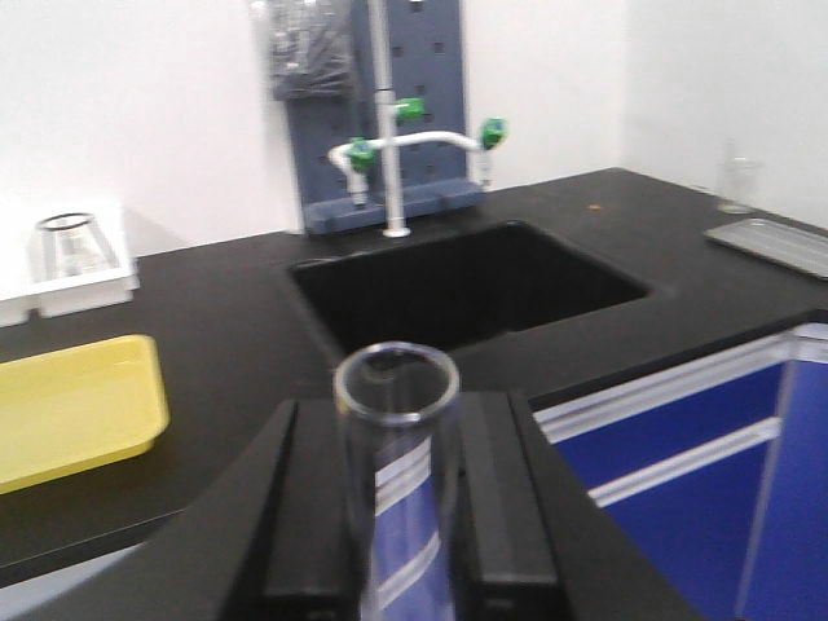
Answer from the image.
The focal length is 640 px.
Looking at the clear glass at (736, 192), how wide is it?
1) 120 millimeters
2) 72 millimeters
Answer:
2)
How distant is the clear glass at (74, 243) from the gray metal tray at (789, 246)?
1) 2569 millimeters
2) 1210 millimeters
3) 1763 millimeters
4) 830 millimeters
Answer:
2)
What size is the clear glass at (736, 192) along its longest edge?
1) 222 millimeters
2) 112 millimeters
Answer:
2)
